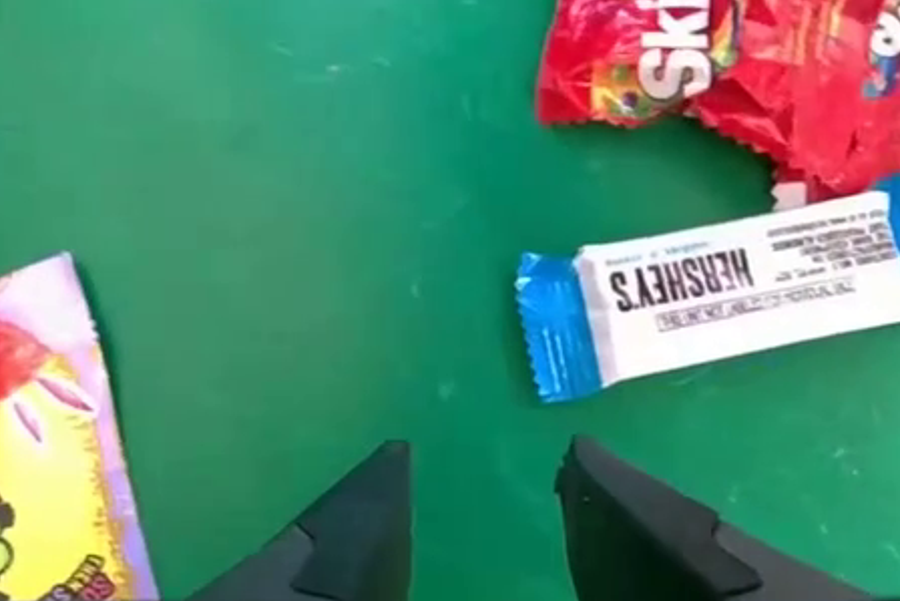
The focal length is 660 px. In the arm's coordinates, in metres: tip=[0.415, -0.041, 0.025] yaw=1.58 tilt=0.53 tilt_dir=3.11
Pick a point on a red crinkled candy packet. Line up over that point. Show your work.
Red crinkled candy packet: at (637, 53)
Where the gripper would land: (480, 468)
Gap right in the picture ≈ 0.034 m
Gap up in the picture ≈ 0.089 m
Picture right, in the arm's axes = (cos(yaw), sin(yaw)) = (cos(1.58), sin(1.58)) = (-0.009, 1.000)
Picture up, in the arm's axes = (-sin(yaw), cos(yaw)) = (-1.000, -0.009)
Move = gap right * picture right + gap up * picture up = 0.034 * (-0.009, 1.000) + 0.089 * (-1.000, -0.009) = (-0.089, 0.033) m
Goal = tip + move = (0.415, -0.041) + (-0.089, 0.033) = (0.326, -0.008) m
Distance to move = sqrt((-0.089)^2 + 0.033^2) = 0.095 m
Already lined up (within 0.02 m)? 0.095 >= 0.02, so no
